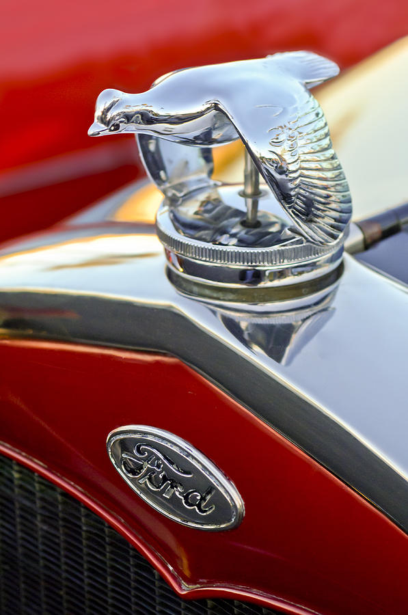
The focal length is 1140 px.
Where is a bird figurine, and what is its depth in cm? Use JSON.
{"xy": [254, 121], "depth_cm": 41.3}
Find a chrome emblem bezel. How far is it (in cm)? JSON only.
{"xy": [175, 478], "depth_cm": 44.3}
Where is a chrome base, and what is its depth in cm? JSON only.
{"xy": [241, 249], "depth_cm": 44.2}
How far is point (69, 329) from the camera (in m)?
0.476
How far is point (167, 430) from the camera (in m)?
0.444
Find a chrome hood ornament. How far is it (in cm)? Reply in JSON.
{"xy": [272, 154], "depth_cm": 41.0}
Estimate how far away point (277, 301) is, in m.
0.455
